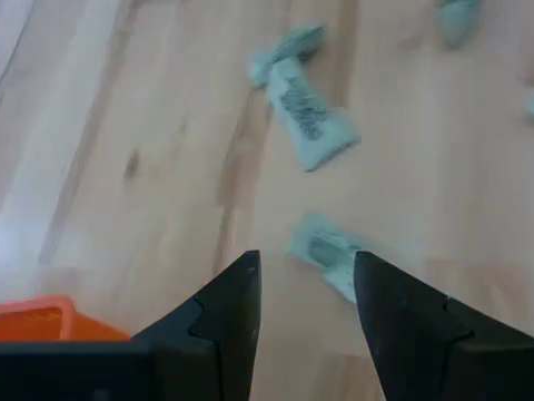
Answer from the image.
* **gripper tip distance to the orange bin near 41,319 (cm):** 11.4
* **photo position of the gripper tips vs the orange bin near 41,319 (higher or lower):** higher
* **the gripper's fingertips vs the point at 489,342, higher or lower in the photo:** higher
